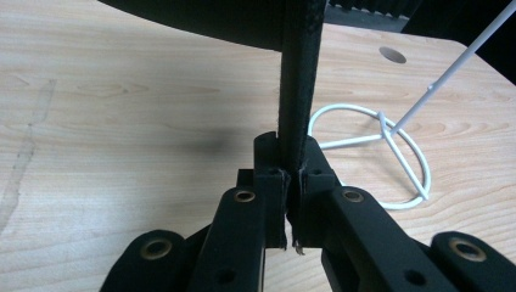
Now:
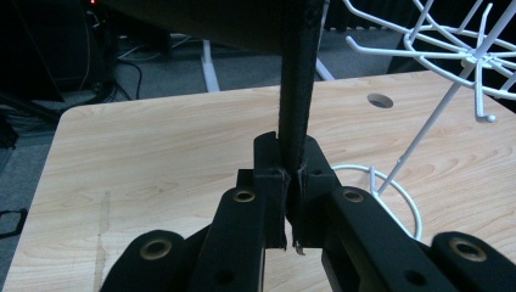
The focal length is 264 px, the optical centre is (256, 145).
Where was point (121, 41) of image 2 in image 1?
out of view
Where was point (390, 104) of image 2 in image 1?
[402, 59]
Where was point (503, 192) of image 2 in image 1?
[513, 163]
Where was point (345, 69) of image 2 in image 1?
hidden
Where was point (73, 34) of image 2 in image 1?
out of view
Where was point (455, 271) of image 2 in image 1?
on the gripper
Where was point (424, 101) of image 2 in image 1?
[437, 65]
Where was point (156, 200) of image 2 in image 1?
[116, 99]
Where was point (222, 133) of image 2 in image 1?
[211, 48]
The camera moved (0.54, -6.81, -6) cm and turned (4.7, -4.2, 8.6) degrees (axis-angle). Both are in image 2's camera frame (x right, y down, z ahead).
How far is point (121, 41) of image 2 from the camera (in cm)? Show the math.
Same point in image 1: out of view, so can't triangulate
Depth by eye ≈ 174.7 cm
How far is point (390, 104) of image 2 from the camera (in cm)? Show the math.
Same point in image 1: (402, 59)
Lens distortion: small
Without the rotation = (402, 59) rotated by (-4.7, 4.2, -8.6) degrees = (411, 57)
Disparity in y = 57 - 104 = -47 px
Pixels from centre = 57 - 145 = -88 px
Depth = (focal length × move down - pixels from centre × move ahead) / disparity = (264 × (-6.81) - (-88) × (-6)) / (-47) = (-1797.84 - 528) / (-47) = -2325.84 / (-47) = 49.5 cm
